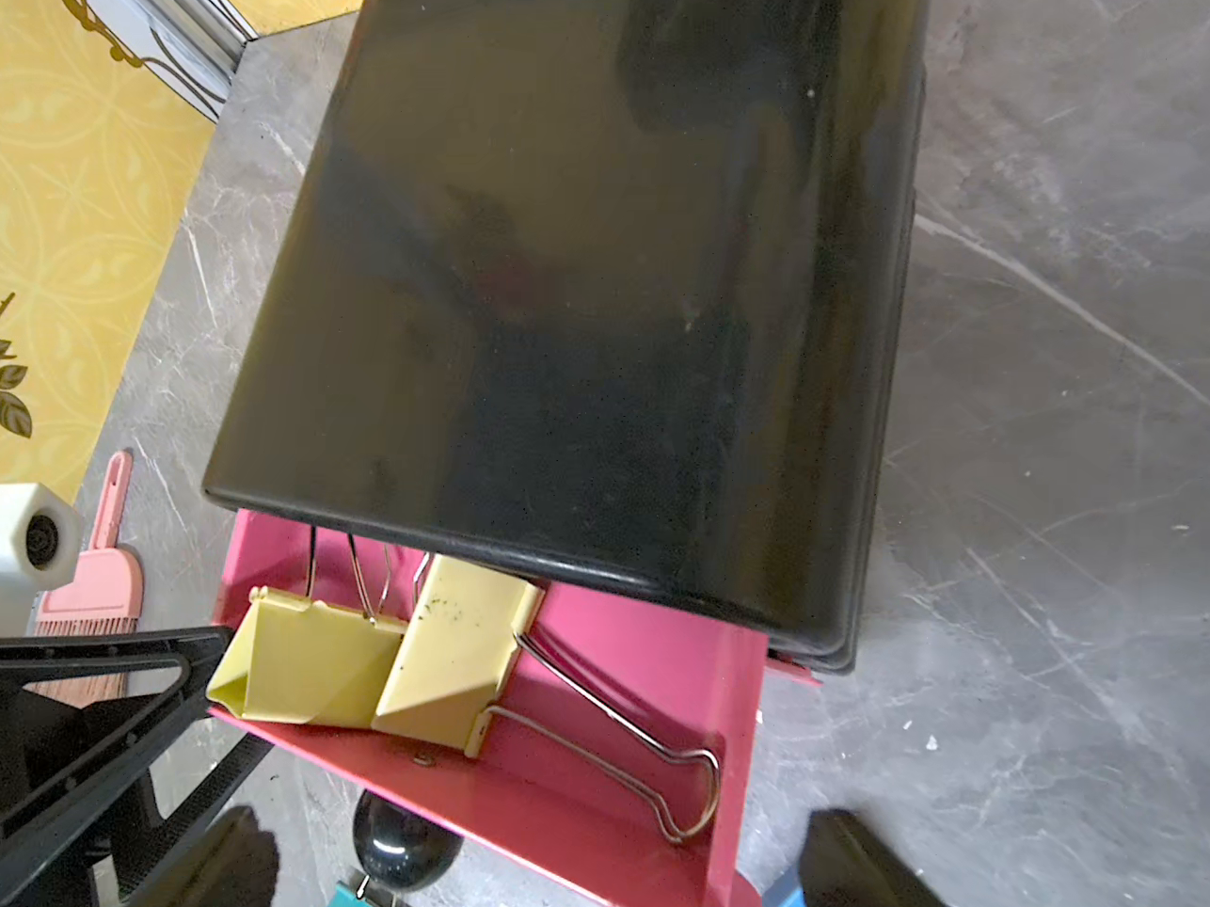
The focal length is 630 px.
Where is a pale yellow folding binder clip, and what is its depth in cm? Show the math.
Pixel: (478, 608)
Opposite edges: (404, 638), (507, 676)
Span in the image = √((507 − 404)² + (676 − 638)²) = 110 px
Real span ≈ 3.3 cm
Depth = focal length × real span / span in the image = 630 × 3.3 / 110 = 18.9 cm
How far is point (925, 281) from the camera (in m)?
0.296
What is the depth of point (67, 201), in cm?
58.7
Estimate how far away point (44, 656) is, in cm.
18.0
